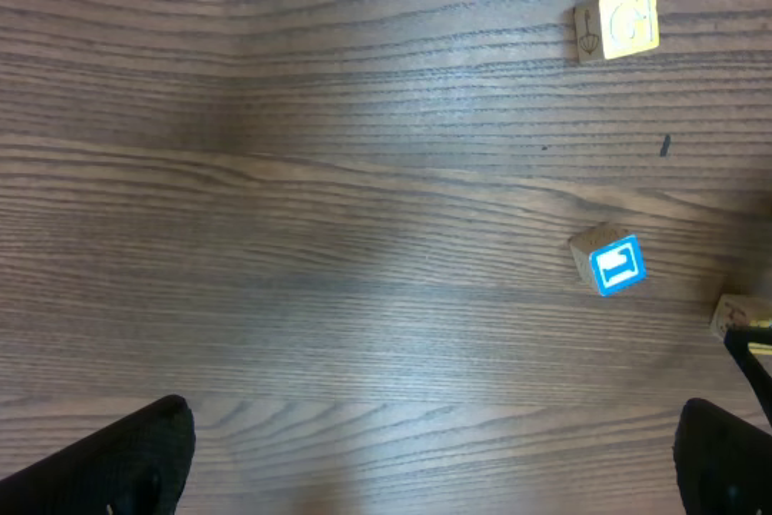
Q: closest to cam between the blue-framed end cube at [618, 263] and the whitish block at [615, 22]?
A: The whitish block
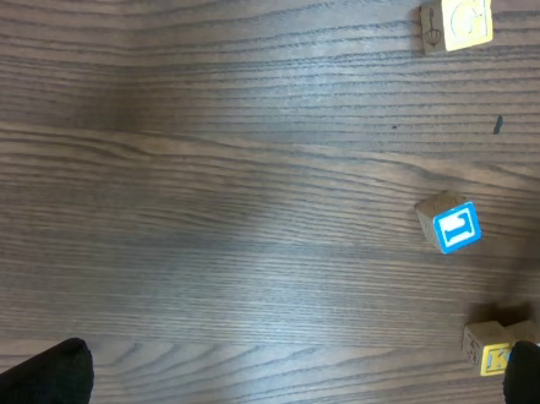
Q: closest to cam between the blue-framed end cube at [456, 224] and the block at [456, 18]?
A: The block
